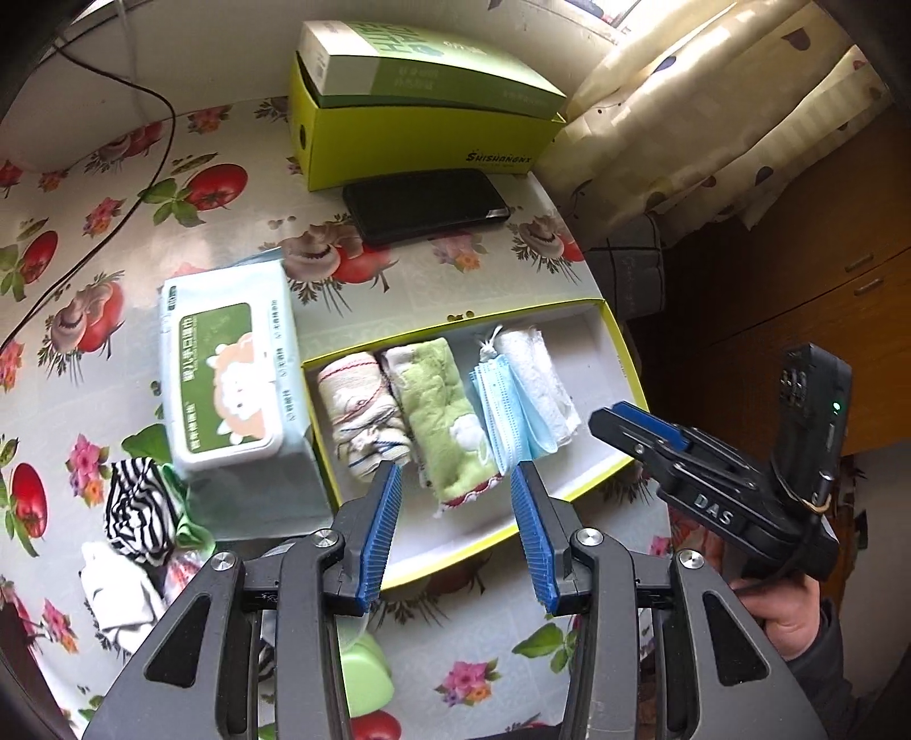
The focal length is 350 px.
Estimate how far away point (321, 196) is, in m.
0.280
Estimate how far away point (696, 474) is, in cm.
13.4
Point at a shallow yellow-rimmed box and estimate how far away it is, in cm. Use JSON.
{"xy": [583, 340], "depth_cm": 33.6}
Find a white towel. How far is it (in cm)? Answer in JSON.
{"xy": [523, 348], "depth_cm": 27.4}
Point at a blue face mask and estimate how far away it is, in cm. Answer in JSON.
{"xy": [520, 435], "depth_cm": 23.7}
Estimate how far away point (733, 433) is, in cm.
75.4
